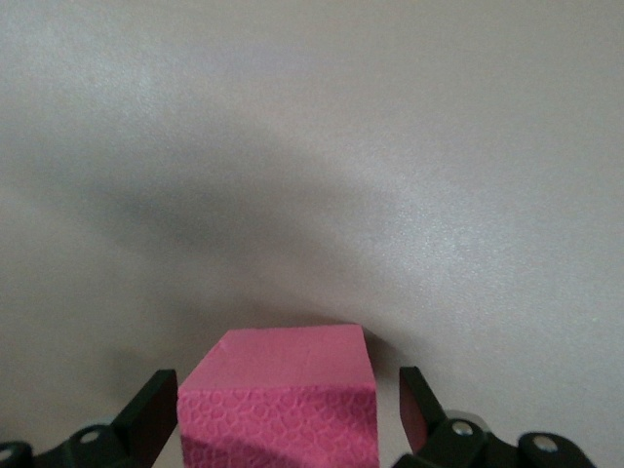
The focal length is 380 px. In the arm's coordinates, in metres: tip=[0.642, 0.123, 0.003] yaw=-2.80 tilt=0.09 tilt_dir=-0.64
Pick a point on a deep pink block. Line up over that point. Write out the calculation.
Deep pink block: at (278, 409)
Going straight down, the gripper lands at: (289, 372)
Error right in the image ≈ 0.003 m
Error up in the image ≈ 0.011 m (measured parallel to the ground, though from here the point appears below the landing spot)
Image right, in the arm's axes = (cos(yaw), sin(yaw)) = (cos(-2.80), sin(-2.80)) = (-0.942, -0.335)
Image up, in the arm's axes = (-sin(yaw), cos(yaw)) = (0.335, -0.942)
Move = error right · image right + error up · image up = 0.003 · (-0.942, -0.335) + 0.011 · (0.335, -0.942) = (0.001, -0.011) m
New position = tip + move = (0.642, 0.123) + (0.001, -0.011) = (0.643, 0.112) m
Distance to move = √(0.001² + (-0.011)²) = 0.011 m
Lined up before the move (within 0.02 m)? 0.011 < 0.02, so yes
